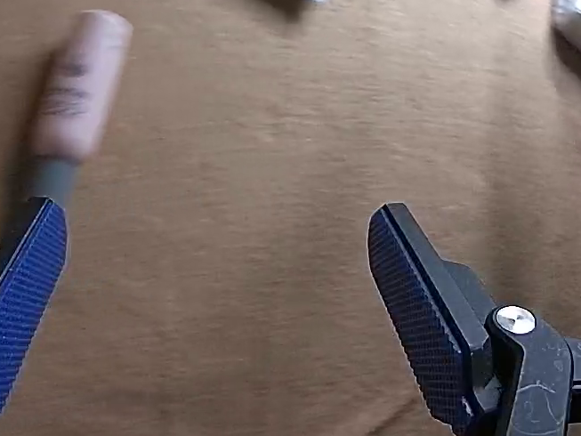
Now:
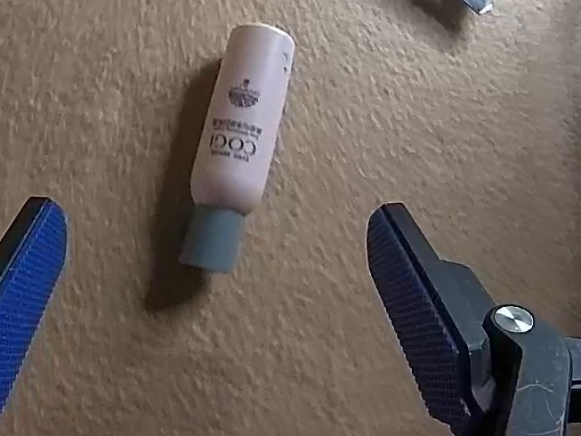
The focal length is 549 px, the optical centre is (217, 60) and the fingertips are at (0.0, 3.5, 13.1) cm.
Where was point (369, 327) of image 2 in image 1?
[196, 273]
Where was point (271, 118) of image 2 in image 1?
[101, 86]
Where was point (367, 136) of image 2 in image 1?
[198, 108]
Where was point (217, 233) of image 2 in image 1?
[51, 179]
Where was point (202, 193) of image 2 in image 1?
[38, 146]
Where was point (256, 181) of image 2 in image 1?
[84, 136]
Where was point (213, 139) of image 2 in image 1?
[48, 102]
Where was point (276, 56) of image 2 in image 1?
[109, 36]
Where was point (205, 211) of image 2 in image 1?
[41, 161]
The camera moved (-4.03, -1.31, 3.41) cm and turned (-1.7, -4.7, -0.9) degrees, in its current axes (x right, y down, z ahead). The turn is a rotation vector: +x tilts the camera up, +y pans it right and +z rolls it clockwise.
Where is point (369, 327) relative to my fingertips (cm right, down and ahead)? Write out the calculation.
In image 1: (196, 273)
Lens distortion: too large to triangulate
Depth by eye ≈ 15.1 cm
Right of the camera ≈ 4.7 cm
Down from the camera ≈ 8.3 cm
Offset = (right, down, depth) - fingertips = (4.7, 8.3, 15.1) - (0.0, 3.5, 13.1) = (4.7, 4.8, 2.0) cm
Between the fingers? no
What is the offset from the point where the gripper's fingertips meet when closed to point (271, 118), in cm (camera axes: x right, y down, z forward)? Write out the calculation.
In image 1: (101, 86)
Lens distortion: small
Without the rotation = (101, 86) rotated by (1.7, 4.7, 0.9) degrees = (147, 68)
Disparity in x = 147 - 271 = -124 px
Pixels from centre = 147 - 217 = -70 px
Depth = (focal length · move right - pixels from centre · move ahead) / disparity = (549 · (-4.03) - (-70) · 3.41) / (-124) = (-2212.47 - (-238.7)) / (-124) = -1973.77 / (-124) = 15.9 cm
Right of the camera = (x - centre x) · depth / focal length = (271 - 217) · 15.9 / 549 = 1.6 cm
Down from the camera = (y - centre y) · depth / focal length = (118 - 60) · 15.9 / 549 = 1.7 cm
Offset = (right, down, depth) - fingertips = (1.6, 1.7, 15.9) - (0.0, 3.5, 13.1) = (1.6, -1.8, 2.8) cm
Between the fingers? no
